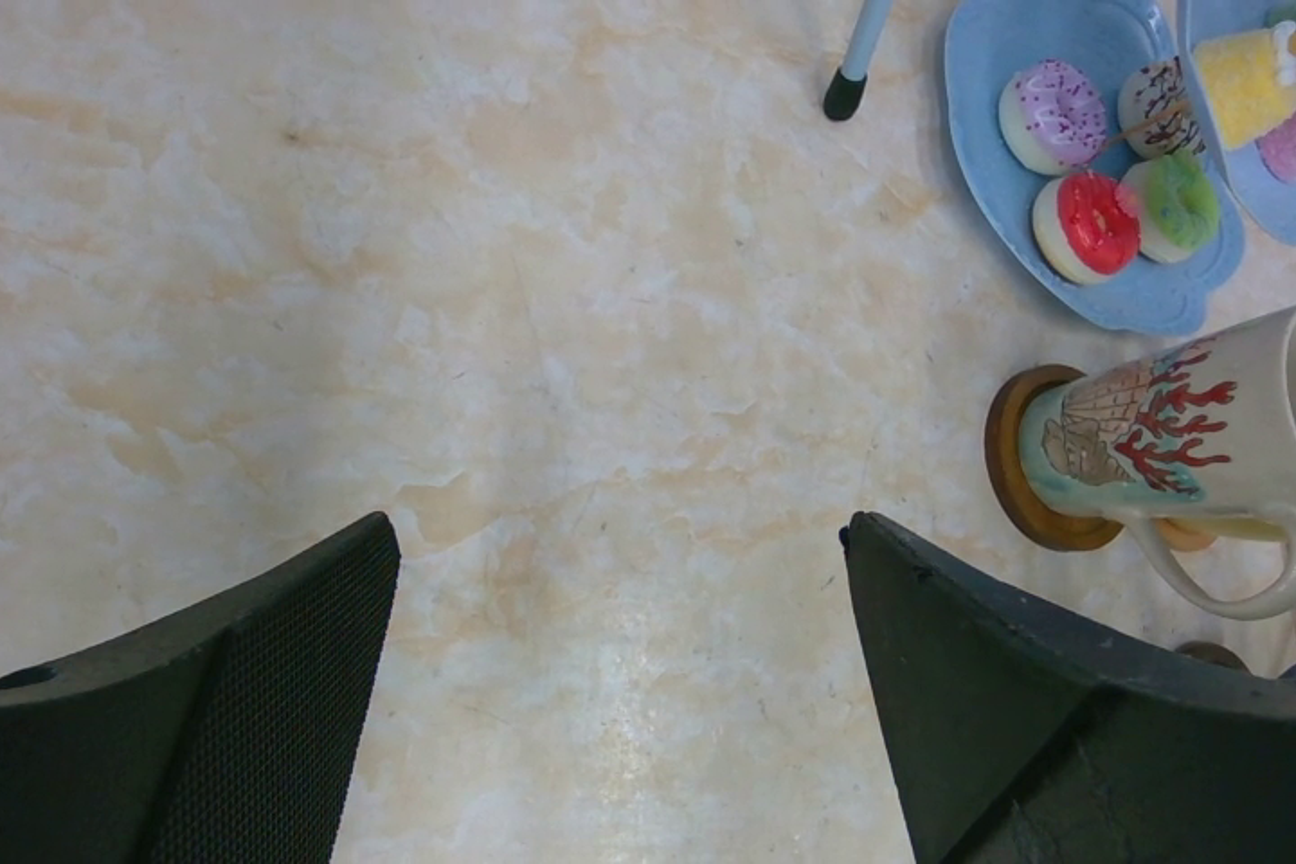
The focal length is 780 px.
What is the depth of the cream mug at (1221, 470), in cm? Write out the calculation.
True size ≈ 12.3 cm
Edge pixels: (1179, 347), (1272, 616)
Apparent size = sqrt((1272 - 1179)^2 + (616 - 347)^2) = 285 px
Depth = focal length * true size / apparent size = 780 * 12.3 / 285 = 33.7 cm
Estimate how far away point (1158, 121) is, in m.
0.500
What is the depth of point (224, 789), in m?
0.084
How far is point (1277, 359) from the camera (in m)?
0.311
